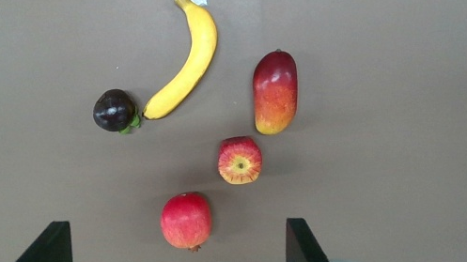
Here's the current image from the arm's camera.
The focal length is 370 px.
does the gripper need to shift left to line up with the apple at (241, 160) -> No.
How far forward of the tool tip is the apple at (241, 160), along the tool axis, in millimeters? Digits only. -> 343
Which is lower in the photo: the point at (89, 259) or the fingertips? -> The point at (89, 259).
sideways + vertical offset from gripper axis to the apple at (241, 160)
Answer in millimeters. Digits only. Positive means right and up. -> 62, -66
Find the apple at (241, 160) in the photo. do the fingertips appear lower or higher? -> Lower.
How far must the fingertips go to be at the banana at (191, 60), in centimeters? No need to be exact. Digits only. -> 37
